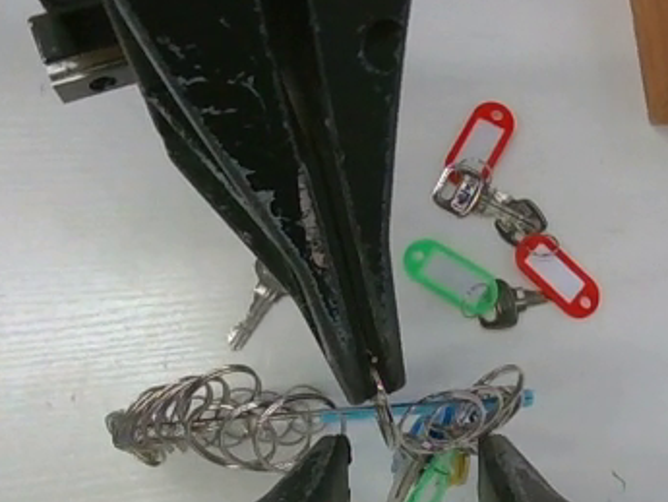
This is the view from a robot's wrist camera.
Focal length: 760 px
Which side of the gripper jaws is the red tag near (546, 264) on in the image, right or left? Right.
Seen from the wrist camera, is moving the red tag toward the green-tagged key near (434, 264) a move to the right or to the left? Left.
